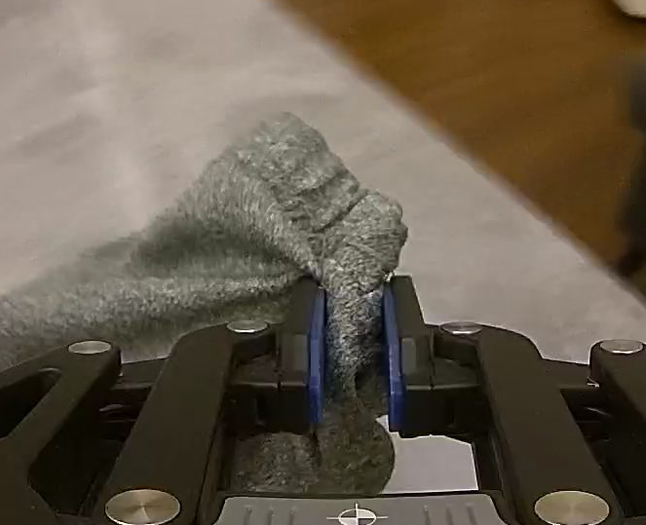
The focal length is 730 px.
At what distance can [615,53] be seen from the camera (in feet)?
4.213

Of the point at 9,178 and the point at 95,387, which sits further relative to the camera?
the point at 9,178

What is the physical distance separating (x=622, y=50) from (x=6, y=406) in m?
1.426

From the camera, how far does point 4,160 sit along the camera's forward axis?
1.044 feet

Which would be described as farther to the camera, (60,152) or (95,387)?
(60,152)

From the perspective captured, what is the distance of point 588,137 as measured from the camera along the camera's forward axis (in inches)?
43.56

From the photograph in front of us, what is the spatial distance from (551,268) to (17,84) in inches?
11.22

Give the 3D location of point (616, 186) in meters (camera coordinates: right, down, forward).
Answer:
(0.437, -0.105, 1.019)

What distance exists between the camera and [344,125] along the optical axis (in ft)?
1.145

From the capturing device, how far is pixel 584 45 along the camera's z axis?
4.271 ft

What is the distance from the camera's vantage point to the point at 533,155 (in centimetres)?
107.2

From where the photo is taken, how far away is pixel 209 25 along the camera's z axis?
405 mm

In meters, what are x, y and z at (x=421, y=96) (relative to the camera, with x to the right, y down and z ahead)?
(0.161, -0.270, 1.159)

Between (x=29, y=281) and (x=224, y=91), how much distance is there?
0.149 metres

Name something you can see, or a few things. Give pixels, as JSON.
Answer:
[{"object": "single grey knit garment", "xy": [195, 270]}]

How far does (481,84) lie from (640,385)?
117.8 centimetres

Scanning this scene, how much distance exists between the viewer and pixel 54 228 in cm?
29.2

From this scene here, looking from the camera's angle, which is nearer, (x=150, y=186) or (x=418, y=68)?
(x=150, y=186)
